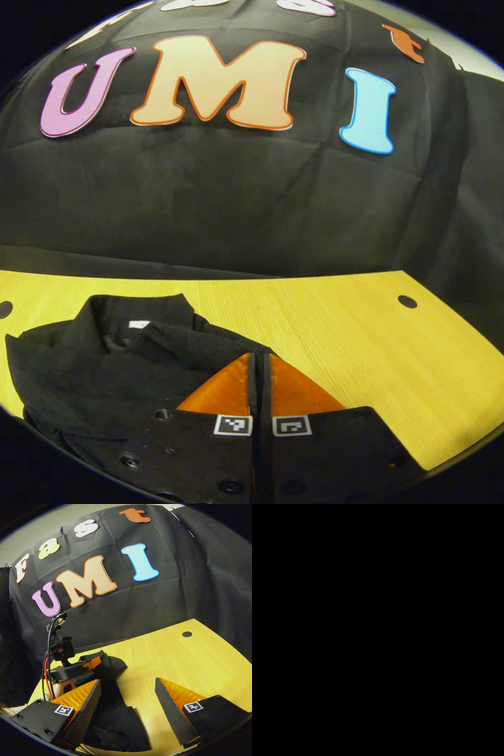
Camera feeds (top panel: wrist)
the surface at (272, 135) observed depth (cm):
38
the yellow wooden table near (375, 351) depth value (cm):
28
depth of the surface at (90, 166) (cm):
38
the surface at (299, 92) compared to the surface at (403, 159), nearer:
surface at (299, 92)
